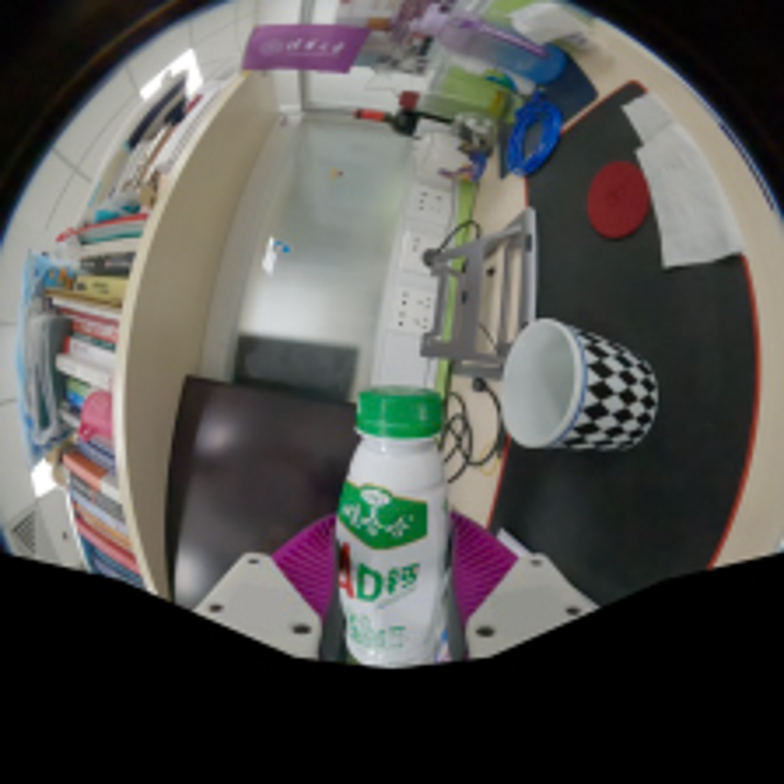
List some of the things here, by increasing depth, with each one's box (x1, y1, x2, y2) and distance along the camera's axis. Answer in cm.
checkered cup: [500, 318, 658, 452]; 19.1 cm
white power strip: [371, 178, 458, 388]; 52.6 cm

